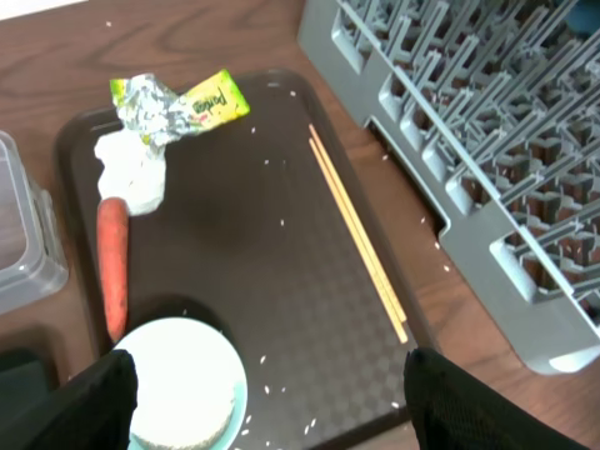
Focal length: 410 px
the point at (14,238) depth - 381 mm
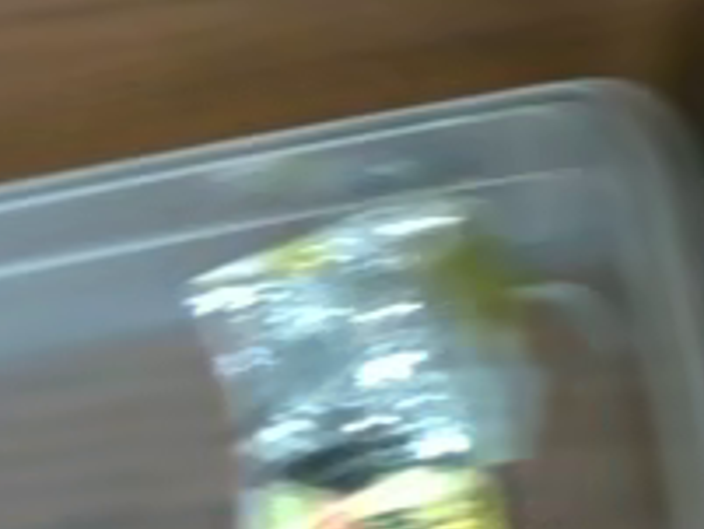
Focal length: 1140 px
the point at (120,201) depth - 237 mm
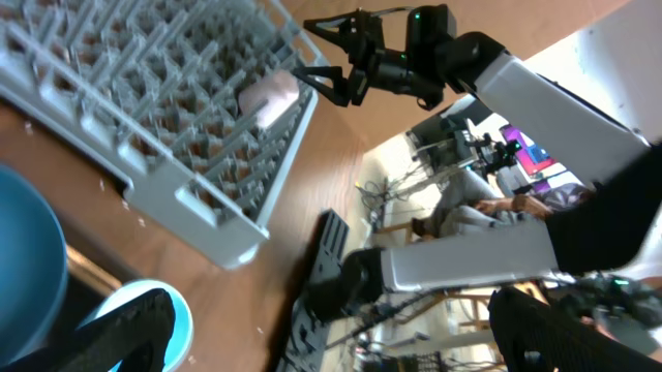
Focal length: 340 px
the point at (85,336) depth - 64 mm
